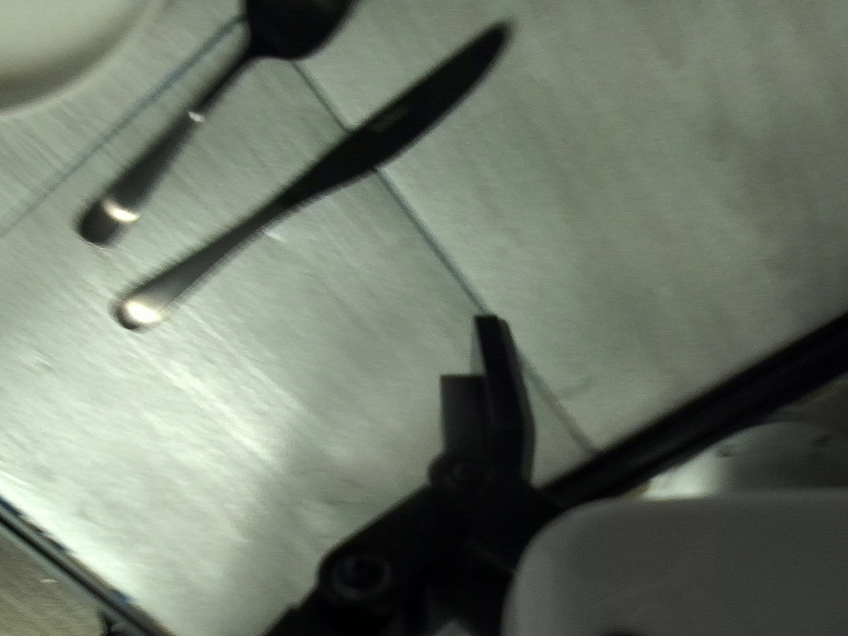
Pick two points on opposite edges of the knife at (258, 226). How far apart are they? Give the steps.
Physical size ~ 24.0 cm
Edge pixels: (123, 326), (501, 48)
Size in the image = sqrt((501 - 123)**2 + (326 - 48)**2) = 469 px
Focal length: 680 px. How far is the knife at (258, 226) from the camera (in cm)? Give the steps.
Depth = focal length * physical size / size in the image = 680 * 24.0 / 469 = 34.8 cm
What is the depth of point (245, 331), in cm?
37.2
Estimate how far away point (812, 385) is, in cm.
38.1
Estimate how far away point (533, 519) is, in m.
0.096
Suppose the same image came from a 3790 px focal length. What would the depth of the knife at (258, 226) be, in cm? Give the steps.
Depth = focal length * physical size / size in the image = 3790 * 24.0 / 469 = 193.9 cm
